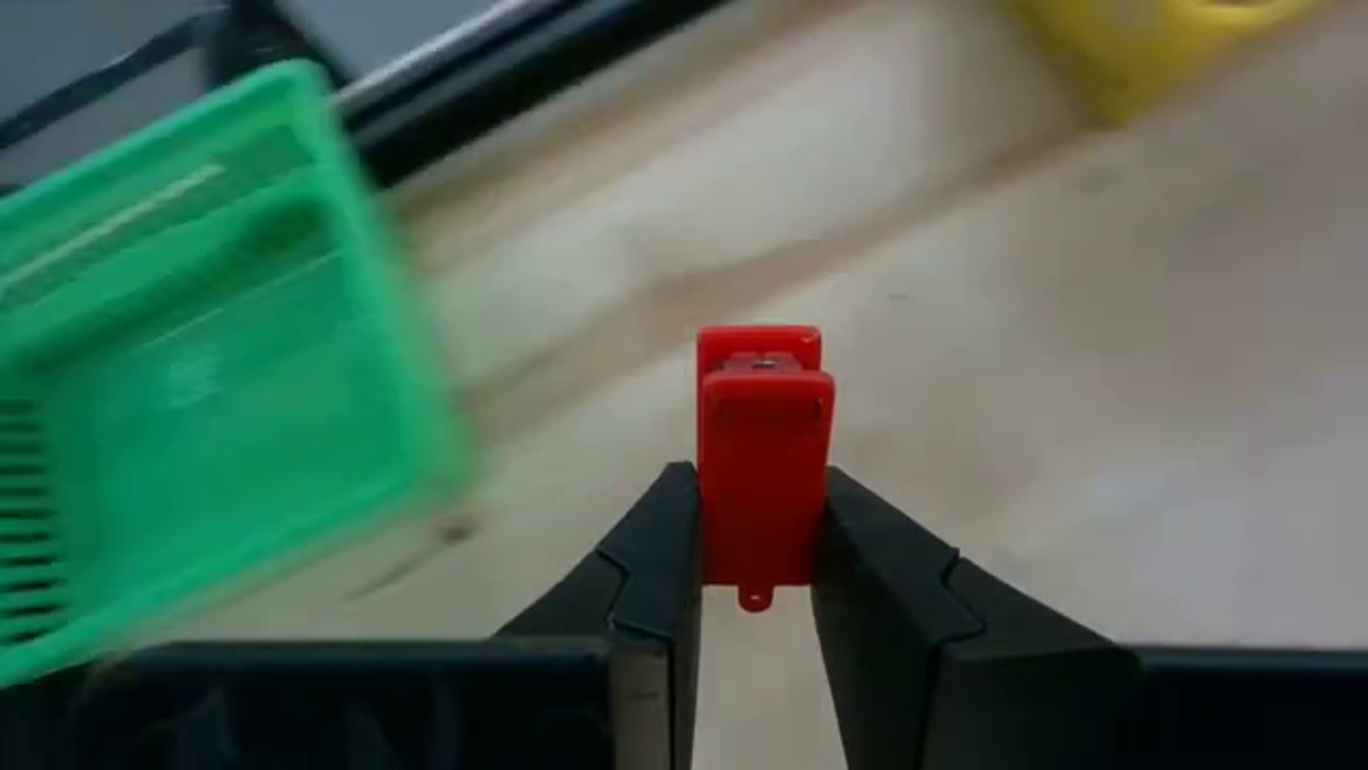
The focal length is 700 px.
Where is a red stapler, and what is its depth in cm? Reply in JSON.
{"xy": [762, 482], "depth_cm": 8.9}
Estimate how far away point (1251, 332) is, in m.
0.17
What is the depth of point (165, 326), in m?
0.21
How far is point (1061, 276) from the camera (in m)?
0.18
